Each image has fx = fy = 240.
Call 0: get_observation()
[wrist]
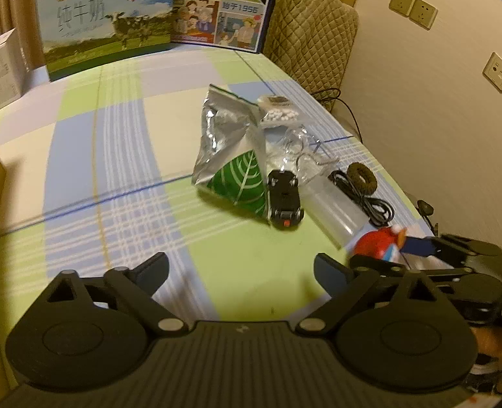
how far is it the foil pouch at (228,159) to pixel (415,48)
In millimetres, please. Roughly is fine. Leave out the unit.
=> 779
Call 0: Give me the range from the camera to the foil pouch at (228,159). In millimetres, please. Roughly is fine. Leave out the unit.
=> 231
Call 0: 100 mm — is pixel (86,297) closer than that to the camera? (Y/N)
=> Y
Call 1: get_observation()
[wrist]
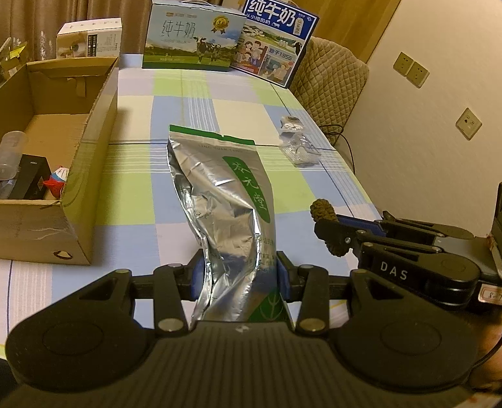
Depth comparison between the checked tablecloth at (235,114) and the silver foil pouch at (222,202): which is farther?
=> checked tablecloth
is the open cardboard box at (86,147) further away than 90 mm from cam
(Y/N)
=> Y
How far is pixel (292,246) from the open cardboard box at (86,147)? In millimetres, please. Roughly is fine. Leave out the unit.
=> 322
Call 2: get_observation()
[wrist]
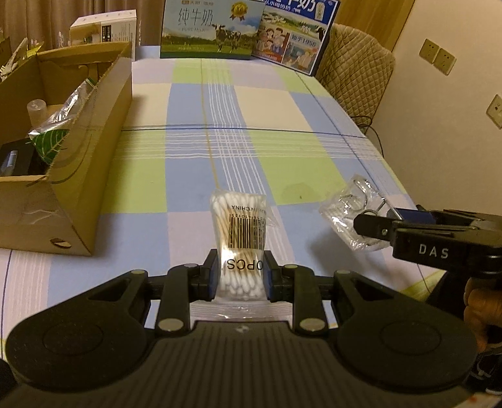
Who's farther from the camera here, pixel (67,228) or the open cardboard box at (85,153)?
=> open cardboard box at (85,153)
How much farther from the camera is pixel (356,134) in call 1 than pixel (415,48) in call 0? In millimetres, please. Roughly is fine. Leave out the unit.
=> 551
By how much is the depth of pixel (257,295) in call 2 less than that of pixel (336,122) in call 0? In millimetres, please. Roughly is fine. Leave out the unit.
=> 253
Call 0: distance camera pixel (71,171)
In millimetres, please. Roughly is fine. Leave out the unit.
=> 227
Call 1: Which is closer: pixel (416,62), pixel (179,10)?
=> pixel (179,10)
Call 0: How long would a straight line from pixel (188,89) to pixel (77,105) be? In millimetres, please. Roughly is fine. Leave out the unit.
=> 190
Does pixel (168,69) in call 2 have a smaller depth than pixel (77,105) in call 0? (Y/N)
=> N
